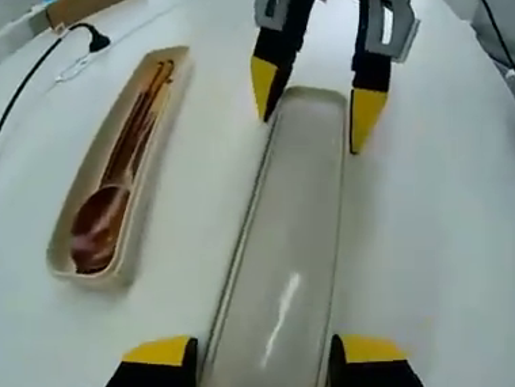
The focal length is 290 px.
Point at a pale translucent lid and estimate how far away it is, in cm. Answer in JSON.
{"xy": [264, 370], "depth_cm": 10.6}
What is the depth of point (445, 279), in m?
0.136
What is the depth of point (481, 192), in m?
0.168
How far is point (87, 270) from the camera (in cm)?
12.5
